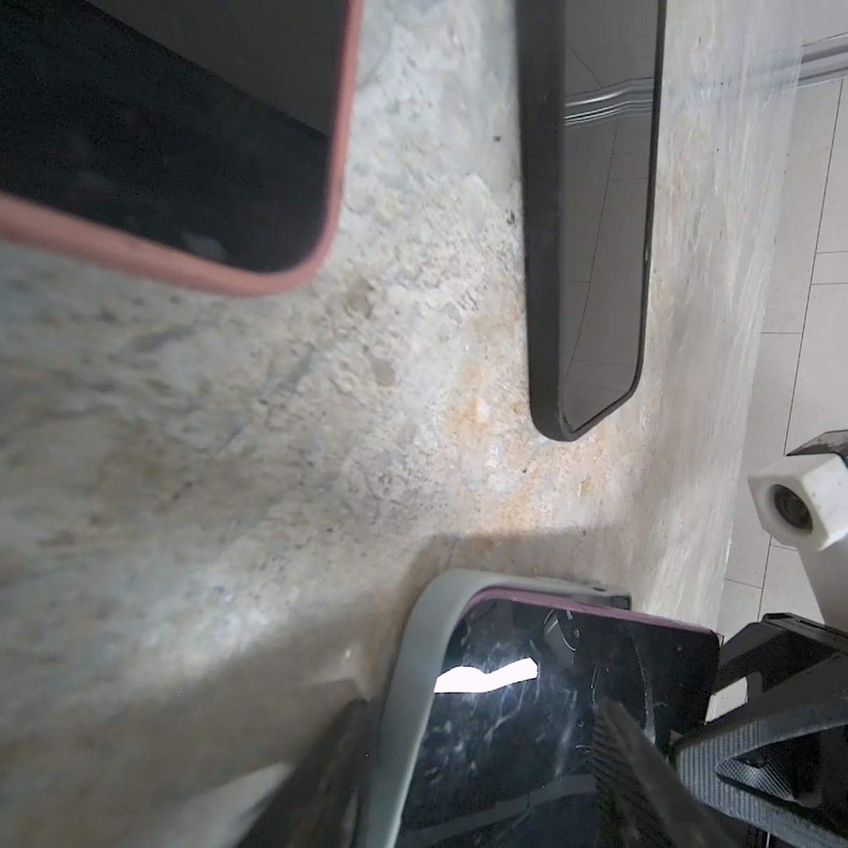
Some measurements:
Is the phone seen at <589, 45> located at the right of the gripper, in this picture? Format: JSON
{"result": true}
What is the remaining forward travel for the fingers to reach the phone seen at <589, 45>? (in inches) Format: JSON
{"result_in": 3.3}
